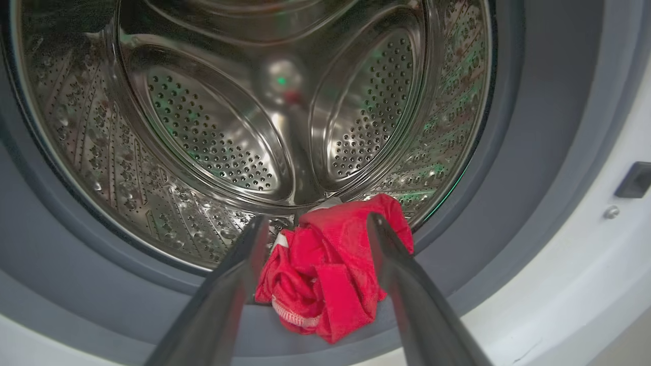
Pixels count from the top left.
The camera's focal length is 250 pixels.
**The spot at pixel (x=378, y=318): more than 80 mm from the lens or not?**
Yes.

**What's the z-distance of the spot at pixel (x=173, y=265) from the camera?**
199 mm.

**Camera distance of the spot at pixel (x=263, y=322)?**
172 mm.

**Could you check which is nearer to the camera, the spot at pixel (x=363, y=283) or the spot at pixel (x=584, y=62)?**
The spot at pixel (x=584, y=62).

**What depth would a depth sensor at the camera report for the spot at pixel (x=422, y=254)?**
173 mm.

